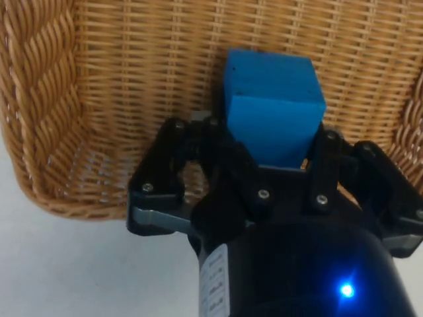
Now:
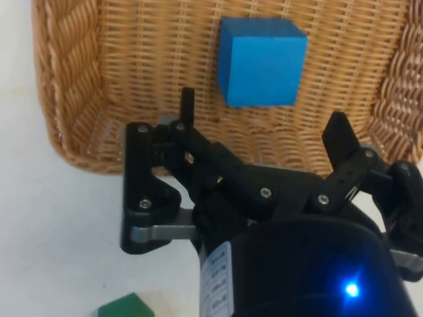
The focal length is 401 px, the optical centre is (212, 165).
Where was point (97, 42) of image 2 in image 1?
[75, 63]
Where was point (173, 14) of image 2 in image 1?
[165, 30]
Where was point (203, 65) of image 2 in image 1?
[200, 90]
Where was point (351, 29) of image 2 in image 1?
[372, 46]
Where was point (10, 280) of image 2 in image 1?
out of view
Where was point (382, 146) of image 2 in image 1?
[407, 178]
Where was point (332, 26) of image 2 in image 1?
[350, 43]
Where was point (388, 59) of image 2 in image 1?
[413, 80]
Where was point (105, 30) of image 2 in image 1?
[84, 49]
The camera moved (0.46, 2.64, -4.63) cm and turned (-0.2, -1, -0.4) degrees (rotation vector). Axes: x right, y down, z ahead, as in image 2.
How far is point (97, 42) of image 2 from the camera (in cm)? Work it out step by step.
In image 1: (75, 63)
Lens distortion: small
Corrected for the turn = (75, 63) rotated by (0.2, 1, 0.4) degrees = (83, 61)
Shift in y = 61 − 42 = 19 px
Pixels from centre = 61 − 165 = -104 px
Depth = (focal length × move down − pixels from centre × move ahead) / shift = (401 × 2.64 − (-104) × (-4.63)) / 19 = (1058.64 − 481.52) / 19 = 577.12 / 19 = 30.4 cm
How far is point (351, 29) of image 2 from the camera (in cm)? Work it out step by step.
In image 1: (372, 46)
Lens distortion: small
Corrected for the turn = (372, 46) rotated by (0.2, 1, 0.4) degrees = (381, 45)
Shift in x = 381 − 351 = 30 px
Pixels from centre = 381 − 212 = 169 px
Depth = (focal length × move right − pixels from centre × move ahead) / shift = (401 × 0.46 − 169 × (-4.63)) / 30 = (184.46 − (-782.47)) / 30 = 966.93 / 30 = 32.2 cm
